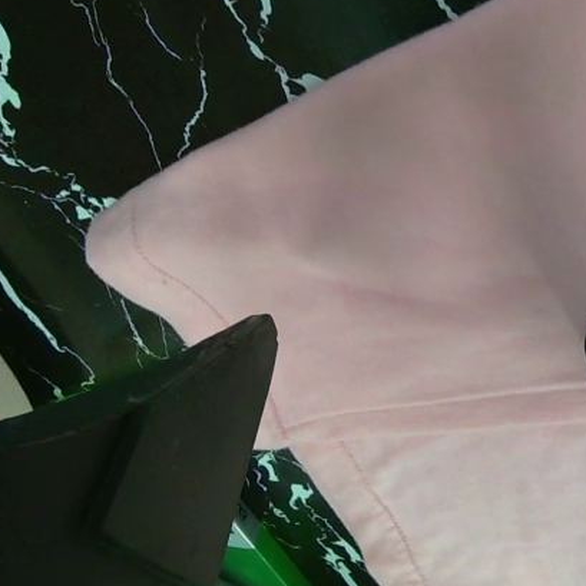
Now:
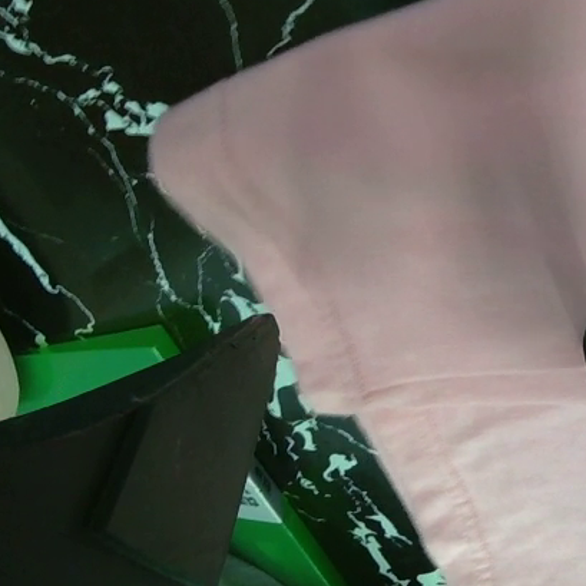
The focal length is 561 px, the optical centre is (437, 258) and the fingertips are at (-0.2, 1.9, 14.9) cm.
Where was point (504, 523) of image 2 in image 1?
[430, 546]
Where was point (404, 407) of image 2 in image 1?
[320, 440]
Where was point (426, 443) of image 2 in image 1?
[348, 473]
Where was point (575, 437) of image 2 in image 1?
[464, 464]
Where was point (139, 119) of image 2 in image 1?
[99, 210]
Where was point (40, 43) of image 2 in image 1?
[24, 159]
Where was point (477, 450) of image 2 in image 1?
[390, 478]
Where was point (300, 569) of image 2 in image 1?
out of view
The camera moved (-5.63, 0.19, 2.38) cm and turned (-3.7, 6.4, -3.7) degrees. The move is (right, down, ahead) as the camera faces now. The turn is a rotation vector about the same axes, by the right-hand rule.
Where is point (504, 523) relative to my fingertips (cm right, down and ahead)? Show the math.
In image 1: (430, 546)
Lens distortion: small
Corrected for the turn = (430, 546) rotated by (3.7, -6.4, 3.7) degrees = (351, 501)
Shift in x = 351 - 504 = -153 px
Pixels from centre = 351 - 437 = -86 px
Depth = (focal length · move right - pixels from centre · move ahead) / shift = (561 · (-5.63) - (-86) · 2.38) / (-153) = (-3158.43 - (-204.68)) / (-153) = -2953.75 / (-153) = 19.3 cm
Right of the camera = (x - centre x) · depth / focal length = (504 - 437) · 19.3 / 561 = 2.3 cm
Down from the camera = (y - centre y) · depth / focal length = (523 - 258) · 19.3 / 561 = 9.1 cm
From the fingertips = (right, down, depth) - fingertips = (2.3, 9.1, 19.3) - (-0.2, 1.9, 14.9) = (2.5, 7.2, 4.4) cm
Would the fingertips close on that exact spot? no
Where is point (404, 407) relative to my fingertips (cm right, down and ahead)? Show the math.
In image 1: (320, 440)
Lens distortion: small
Corrected for the turn = (320, 440) rotated by (3.7, -6.4, 3.7) degrees = (245, 396)
Shift in x = 245 - 404 = -159 px
Pixels from centre = 245 - 437 = -192 px
Depth = (focal length · move right - pixels from centre · move ahead) / shift = (561 · (-5.63) - (-192) · 2.38) / (-159) = (-3158.43 - (-456.96)) / (-159) = -2701.47 / (-159) = 17.0 cm
Right of the camera = (x - centre x) · depth / focal length = (404 - 437) · 17.0 / 561 = -1.0 cm
Down from the camera = (y - centre y) · depth / focal length = (407 - 258) · 17.0 / 561 = 4.5 cm
From the fingertips = (right, down, depth) - fingertips = (-1.0, 4.5, 17.0) - (-0.2, 1.9, 14.9) = (-0.8, 2.6, 2.1) cm
Would the fingertips close on that exact spot? no
